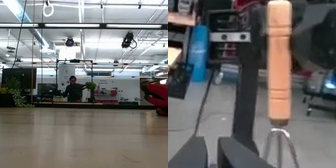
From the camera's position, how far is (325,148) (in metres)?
3.43

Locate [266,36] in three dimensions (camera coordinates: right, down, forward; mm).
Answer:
(10, -38, 295)

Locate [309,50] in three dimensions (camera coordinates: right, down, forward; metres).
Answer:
(0.047, -0.028, 0.321)

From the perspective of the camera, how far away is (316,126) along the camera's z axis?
391.4 centimetres

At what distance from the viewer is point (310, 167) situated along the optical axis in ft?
9.86

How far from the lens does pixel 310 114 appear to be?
422.2 centimetres

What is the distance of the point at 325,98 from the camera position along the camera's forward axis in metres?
4.59

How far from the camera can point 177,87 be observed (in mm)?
2304

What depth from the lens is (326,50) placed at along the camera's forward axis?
0.34m

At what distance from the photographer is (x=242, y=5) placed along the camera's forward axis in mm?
4777

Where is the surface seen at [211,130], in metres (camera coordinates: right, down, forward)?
(-0.389, 0.434, 3.336)

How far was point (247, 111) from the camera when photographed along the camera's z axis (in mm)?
748
